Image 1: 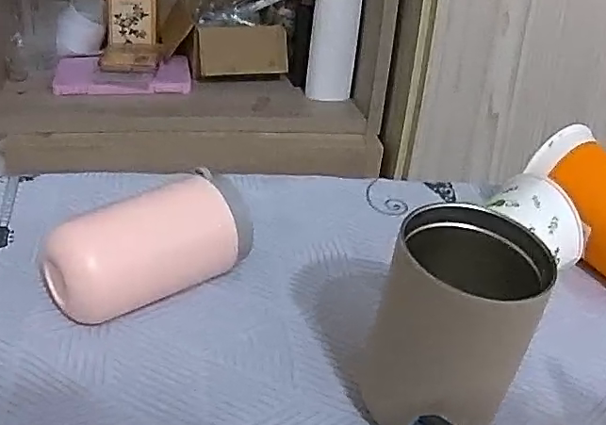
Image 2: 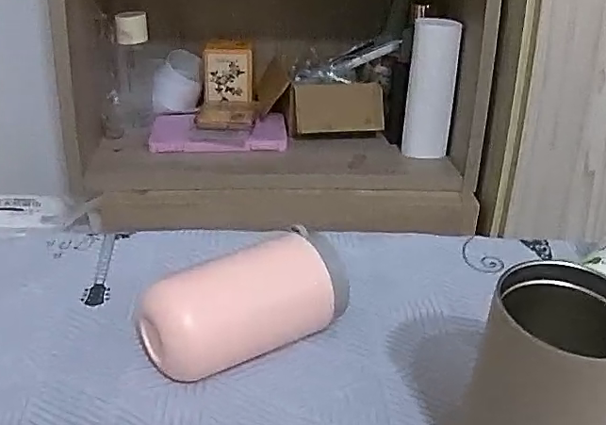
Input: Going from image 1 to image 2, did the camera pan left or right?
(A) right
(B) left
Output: (B)
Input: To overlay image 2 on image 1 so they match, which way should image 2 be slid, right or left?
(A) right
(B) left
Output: (B)
